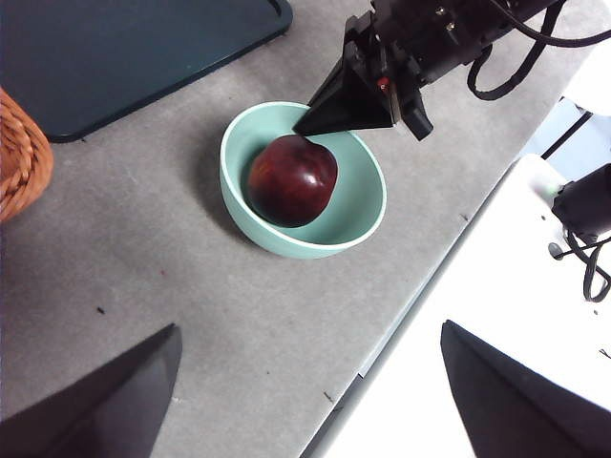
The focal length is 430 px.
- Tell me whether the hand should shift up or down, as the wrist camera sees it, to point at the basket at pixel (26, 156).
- Move up in the image.
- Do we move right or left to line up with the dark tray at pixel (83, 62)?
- Left, judging by the image.
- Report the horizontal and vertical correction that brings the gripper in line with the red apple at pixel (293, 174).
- Move the gripper 1.4 centimetres to the left and 0.5 centimetres up.
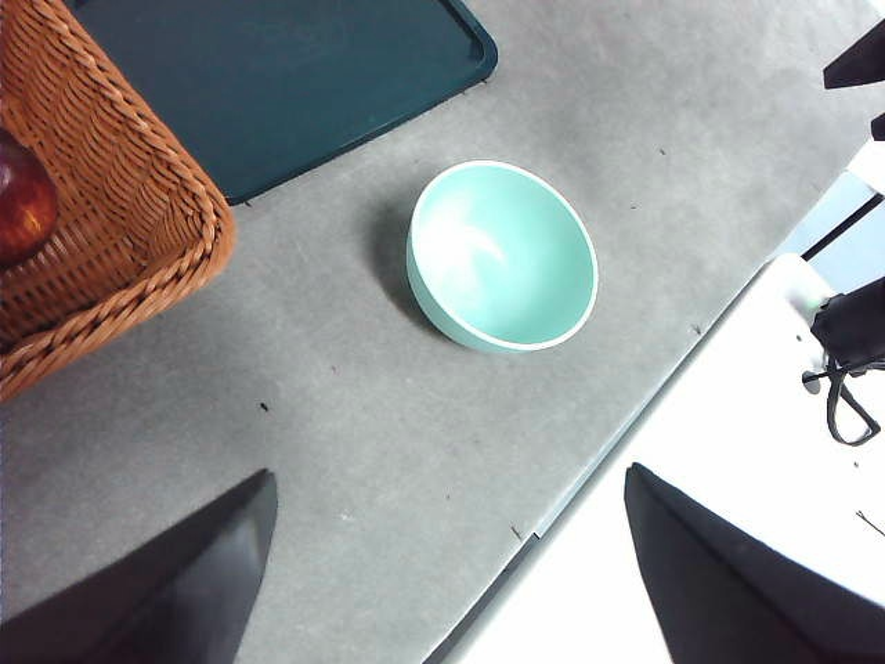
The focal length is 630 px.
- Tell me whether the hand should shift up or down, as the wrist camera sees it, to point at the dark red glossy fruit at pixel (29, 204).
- Move up in the image.
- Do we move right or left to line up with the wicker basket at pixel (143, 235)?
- Left, judging by the image.
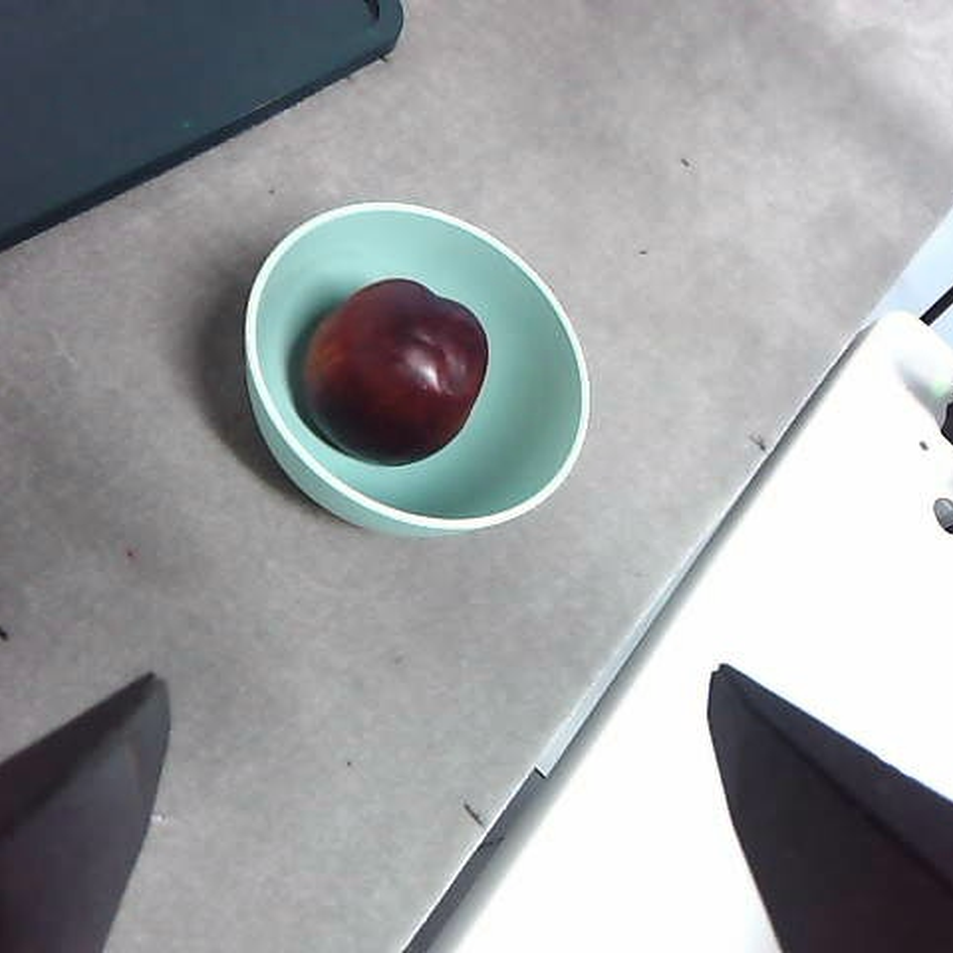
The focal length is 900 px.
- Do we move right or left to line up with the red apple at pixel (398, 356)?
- Left, judging by the image.
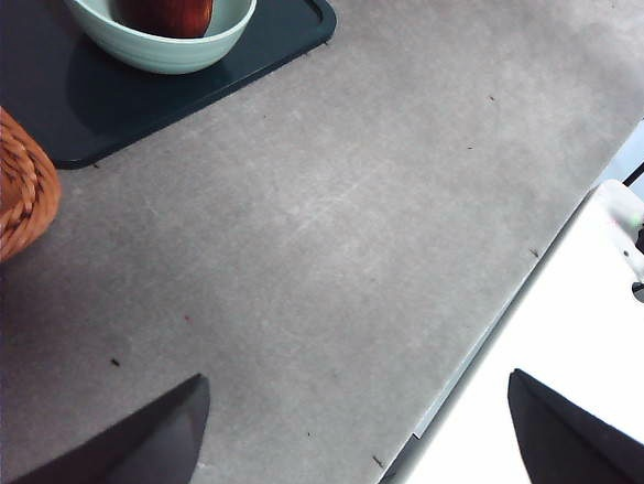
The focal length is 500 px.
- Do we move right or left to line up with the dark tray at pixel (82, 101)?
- Left, judging by the image.
